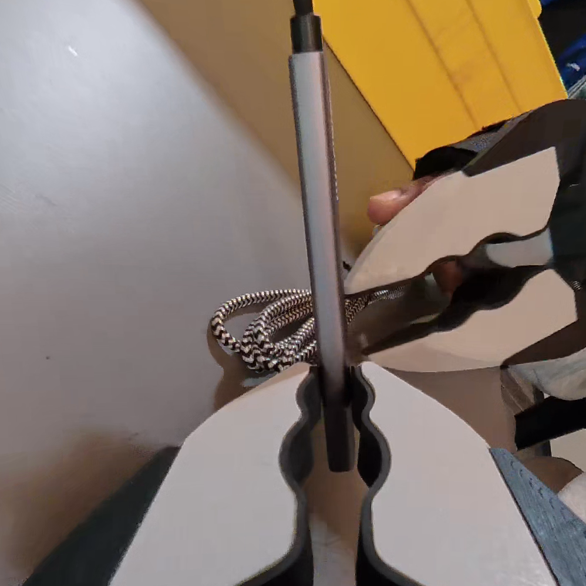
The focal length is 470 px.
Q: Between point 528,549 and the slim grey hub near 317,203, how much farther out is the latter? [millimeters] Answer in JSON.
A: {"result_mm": 58}
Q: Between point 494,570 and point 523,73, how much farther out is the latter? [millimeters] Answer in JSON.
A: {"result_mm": 242}
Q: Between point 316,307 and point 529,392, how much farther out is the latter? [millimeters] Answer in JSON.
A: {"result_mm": 376}
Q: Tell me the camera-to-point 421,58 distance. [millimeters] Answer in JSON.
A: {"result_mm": 314}
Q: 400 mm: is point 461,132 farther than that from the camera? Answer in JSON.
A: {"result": false}
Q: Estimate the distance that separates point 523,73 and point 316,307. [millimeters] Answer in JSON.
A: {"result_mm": 254}
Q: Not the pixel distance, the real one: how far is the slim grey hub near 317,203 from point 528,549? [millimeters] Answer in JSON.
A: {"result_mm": 87}
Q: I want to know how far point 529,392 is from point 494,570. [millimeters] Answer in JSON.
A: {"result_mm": 509}
